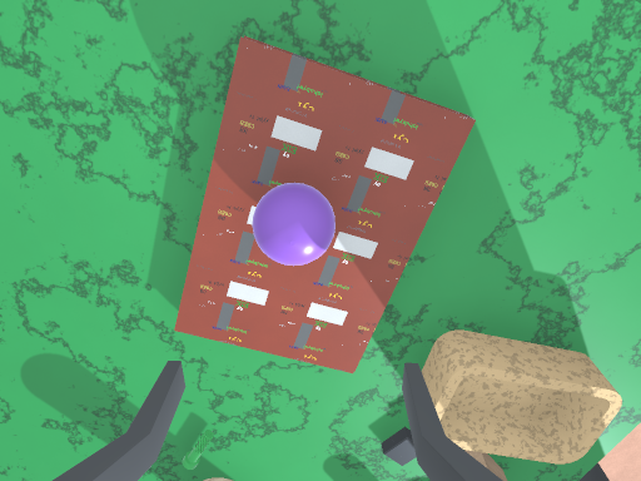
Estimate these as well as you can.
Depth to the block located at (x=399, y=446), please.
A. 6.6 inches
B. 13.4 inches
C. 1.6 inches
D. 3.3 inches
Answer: B. 13.4 inches
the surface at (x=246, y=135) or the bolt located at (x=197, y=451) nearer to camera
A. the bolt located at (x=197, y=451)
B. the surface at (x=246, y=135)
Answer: B. the surface at (x=246, y=135)
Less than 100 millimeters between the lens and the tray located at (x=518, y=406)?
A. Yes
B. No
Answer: B. No
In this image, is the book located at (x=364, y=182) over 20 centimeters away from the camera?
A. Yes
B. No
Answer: A. Yes
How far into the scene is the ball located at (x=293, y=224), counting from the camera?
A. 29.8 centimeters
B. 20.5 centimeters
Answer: B. 20.5 centimeters
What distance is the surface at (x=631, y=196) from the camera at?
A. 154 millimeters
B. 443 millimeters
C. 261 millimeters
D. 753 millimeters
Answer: C. 261 millimeters
